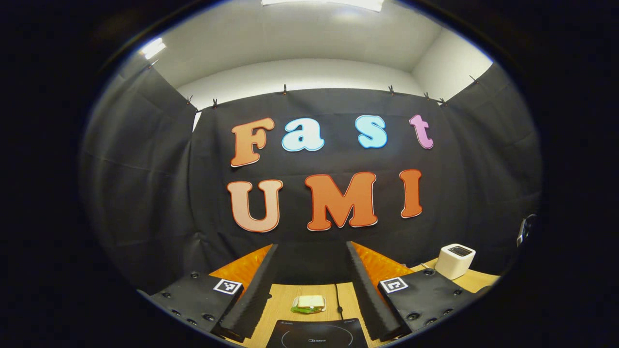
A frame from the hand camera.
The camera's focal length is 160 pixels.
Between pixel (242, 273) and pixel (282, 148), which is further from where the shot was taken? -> pixel (282, 148)
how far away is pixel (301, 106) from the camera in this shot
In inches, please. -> 31.5 in
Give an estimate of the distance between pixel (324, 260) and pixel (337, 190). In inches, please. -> 15.7 in
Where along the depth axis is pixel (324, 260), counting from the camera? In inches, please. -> 25.2 in
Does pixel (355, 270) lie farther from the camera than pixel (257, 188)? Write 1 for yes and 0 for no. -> 0
